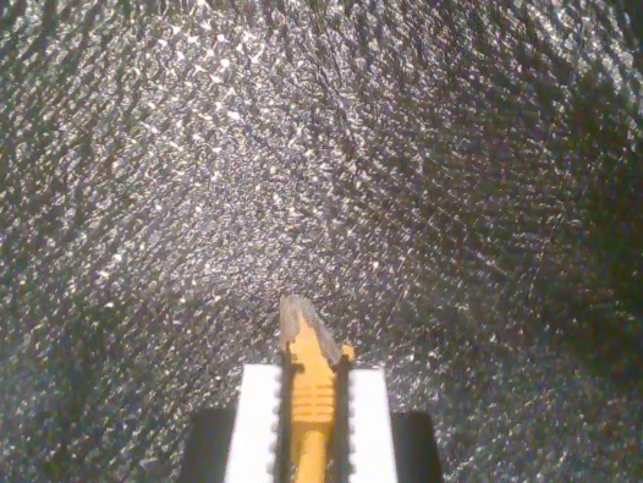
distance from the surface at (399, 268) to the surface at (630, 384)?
About 116 millimetres.
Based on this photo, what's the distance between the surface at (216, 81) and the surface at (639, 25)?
About 217 millimetres.
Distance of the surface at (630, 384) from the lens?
About 339 millimetres.
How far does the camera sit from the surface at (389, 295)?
About 334 millimetres.
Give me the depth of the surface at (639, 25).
About 380 millimetres.
